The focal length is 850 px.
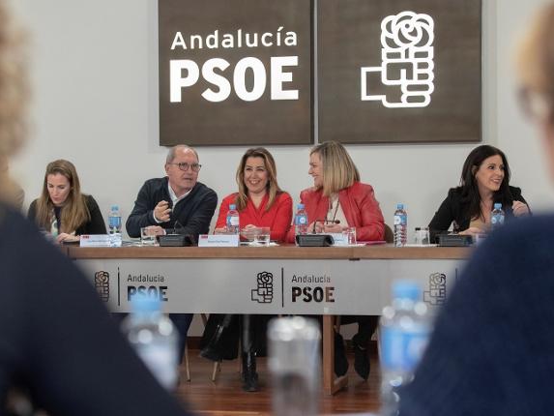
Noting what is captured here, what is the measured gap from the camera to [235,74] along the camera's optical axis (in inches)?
241

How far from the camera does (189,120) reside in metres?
6.21

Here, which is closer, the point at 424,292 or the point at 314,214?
the point at 424,292

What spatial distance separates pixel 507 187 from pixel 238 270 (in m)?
1.80

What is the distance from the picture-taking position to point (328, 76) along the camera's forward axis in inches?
237

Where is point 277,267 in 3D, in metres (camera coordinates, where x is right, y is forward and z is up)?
(0.00, 4.21, -0.29)

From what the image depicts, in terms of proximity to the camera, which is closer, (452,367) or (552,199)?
(452,367)

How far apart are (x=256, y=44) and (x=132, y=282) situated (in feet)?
7.92

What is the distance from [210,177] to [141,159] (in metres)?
0.54

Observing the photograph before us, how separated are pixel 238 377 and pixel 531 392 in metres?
4.29

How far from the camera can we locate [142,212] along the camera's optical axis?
5.44 meters

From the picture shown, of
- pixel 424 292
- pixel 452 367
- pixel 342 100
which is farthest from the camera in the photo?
pixel 342 100

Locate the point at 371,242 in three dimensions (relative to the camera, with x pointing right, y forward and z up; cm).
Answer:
(54, 482, -19)

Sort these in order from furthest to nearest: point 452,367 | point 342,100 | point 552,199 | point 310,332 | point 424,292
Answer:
point 342,100, point 552,199, point 424,292, point 310,332, point 452,367

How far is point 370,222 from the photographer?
505 centimetres

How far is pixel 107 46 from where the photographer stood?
20.9 ft

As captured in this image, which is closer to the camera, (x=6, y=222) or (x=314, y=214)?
(x=6, y=222)

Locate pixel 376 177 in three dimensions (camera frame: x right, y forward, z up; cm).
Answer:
(70, 599, 21)

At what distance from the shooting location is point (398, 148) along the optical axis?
5.98m

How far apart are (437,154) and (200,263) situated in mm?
2305

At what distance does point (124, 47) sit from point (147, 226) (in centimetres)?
185

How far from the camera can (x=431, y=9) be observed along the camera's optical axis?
5908mm

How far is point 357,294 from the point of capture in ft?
13.6
